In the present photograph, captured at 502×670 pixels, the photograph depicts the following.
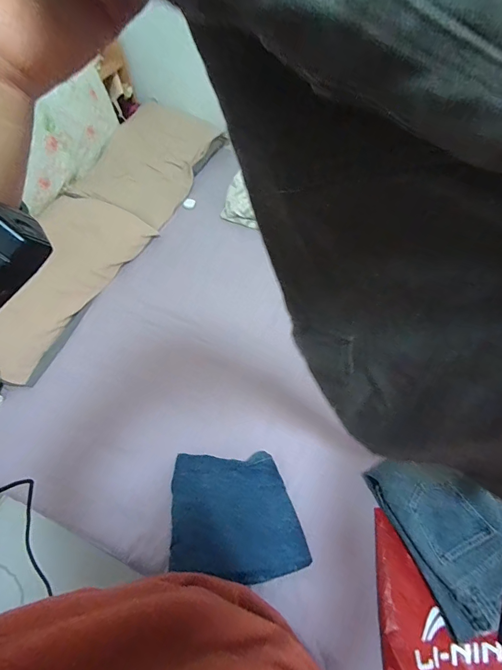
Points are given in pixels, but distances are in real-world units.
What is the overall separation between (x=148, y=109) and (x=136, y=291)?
826 millimetres

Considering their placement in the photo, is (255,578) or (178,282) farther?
(178,282)

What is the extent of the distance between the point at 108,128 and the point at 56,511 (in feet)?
4.40

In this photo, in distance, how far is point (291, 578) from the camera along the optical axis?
2.451 feet

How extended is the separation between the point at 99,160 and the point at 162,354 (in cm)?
86.1

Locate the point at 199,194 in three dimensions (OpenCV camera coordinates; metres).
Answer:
(-0.202, -0.558, 1.376)

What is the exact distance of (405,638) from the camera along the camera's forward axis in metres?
0.64

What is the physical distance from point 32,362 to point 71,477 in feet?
1.13

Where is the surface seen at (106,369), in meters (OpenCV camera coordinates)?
(-0.430, 0.102, 1.033)

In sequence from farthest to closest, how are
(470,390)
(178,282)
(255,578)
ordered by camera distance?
(178,282)
(255,578)
(470,390)

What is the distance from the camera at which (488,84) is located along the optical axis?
0.406 feet

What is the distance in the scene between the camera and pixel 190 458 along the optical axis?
81.2 cm

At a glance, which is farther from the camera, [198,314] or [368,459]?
[198,314]

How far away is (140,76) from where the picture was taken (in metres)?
1.49

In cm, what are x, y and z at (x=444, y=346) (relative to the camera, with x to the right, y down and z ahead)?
(17.7, 1.0, 31.8)

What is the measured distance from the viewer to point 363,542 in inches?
29.60

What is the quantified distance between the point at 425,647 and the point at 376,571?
0.13 m

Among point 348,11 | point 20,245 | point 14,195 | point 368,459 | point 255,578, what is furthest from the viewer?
point 368,459

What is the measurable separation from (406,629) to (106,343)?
1000 millimetres

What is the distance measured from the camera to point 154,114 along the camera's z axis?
1.41 metres

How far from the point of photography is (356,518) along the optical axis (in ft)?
2.54

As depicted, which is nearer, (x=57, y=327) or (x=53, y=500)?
(x=53, y=500)

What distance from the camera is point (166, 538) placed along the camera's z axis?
2.478ft
